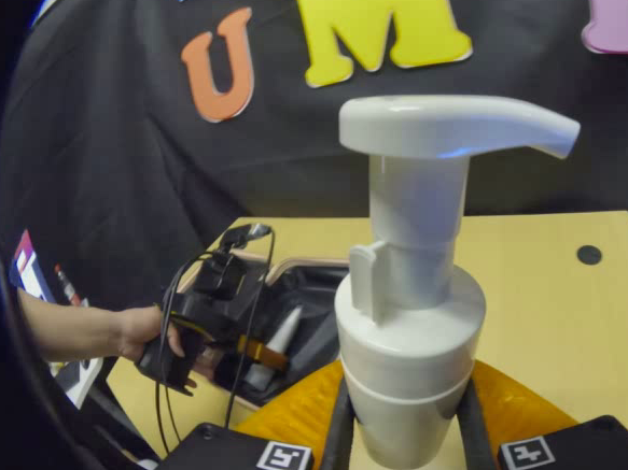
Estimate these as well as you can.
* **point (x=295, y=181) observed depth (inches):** 36.2
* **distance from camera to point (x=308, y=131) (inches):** 32.1
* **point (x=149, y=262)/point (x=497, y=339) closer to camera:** point (x=497, y=339)
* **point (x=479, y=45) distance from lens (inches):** 19.4
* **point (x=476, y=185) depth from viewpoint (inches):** 27.0
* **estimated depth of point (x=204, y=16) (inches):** 27.1
